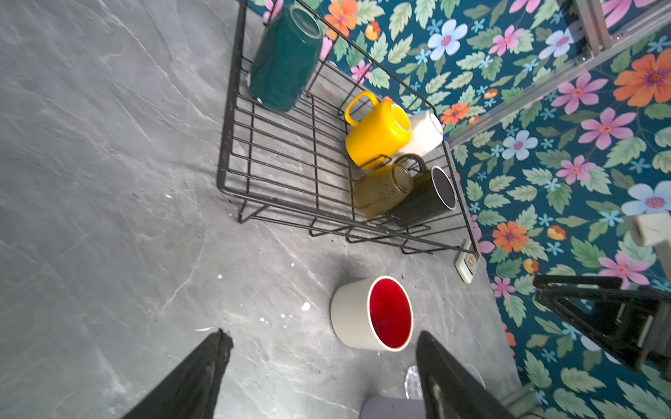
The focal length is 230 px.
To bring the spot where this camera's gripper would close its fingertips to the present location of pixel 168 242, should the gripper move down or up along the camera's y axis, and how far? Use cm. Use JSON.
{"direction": "up", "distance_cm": 2.1}

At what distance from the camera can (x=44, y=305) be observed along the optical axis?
0.190m

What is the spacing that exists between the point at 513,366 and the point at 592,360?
6.15 inches

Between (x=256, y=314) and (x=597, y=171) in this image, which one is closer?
(x=256, y=314)

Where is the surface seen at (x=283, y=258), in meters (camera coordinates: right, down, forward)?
(-0.054, 0.060, 0.326)

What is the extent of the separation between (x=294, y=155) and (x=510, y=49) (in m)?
0.651

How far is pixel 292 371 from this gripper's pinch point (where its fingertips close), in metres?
0.232

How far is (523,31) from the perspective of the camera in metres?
0.567

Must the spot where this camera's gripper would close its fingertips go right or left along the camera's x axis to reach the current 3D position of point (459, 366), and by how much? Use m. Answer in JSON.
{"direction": "right", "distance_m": 0.043}

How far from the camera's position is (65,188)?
220 millimetres

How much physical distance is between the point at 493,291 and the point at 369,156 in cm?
62.7

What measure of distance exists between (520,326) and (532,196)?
0.350 metres

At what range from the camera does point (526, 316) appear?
2.136ft

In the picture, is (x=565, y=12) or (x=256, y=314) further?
(x=565, y=12)

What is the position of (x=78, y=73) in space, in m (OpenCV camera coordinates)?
(-0.267, -0.144, 0.257)

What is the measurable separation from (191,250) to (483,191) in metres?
0.874

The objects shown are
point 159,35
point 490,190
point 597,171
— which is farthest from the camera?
point 490,190

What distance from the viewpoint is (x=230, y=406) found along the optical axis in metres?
0.237

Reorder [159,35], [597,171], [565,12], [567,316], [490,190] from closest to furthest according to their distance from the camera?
1. [567,316]
2. [159,35]
3. [565,12]
4. [597,171]
5. [490,190]

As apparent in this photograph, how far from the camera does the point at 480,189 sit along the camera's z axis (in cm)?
79.9

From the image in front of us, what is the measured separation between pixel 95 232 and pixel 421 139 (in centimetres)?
48.2

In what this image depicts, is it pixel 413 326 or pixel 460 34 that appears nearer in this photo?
pixel 413 326

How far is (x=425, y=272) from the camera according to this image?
1.672 ft

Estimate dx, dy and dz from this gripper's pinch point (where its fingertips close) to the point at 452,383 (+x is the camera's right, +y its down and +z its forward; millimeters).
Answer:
(40, -3, -25)

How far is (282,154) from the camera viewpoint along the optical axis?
370 millimetres

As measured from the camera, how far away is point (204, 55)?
36.2 cm

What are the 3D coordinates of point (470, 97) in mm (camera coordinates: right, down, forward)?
(465, -334, 731)
